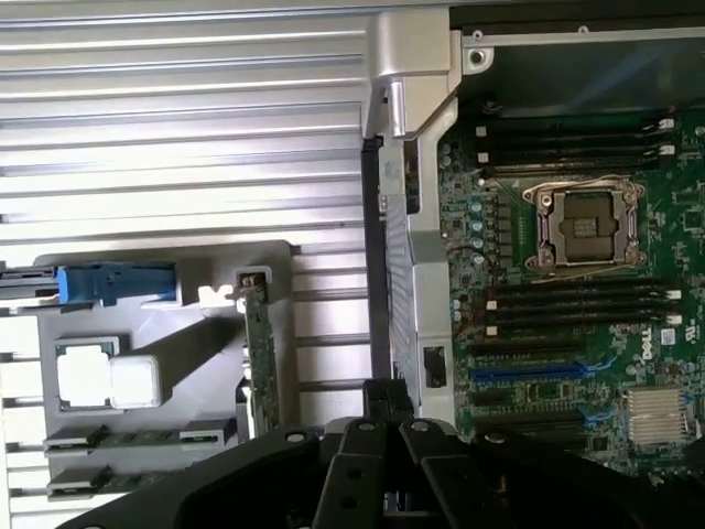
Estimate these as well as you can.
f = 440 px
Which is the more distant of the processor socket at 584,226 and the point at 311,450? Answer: processor socket at 584,226
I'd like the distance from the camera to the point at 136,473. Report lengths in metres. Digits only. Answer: 0.366
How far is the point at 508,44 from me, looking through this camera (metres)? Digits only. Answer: 0.203
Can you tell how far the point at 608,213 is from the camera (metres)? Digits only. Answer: 0.352
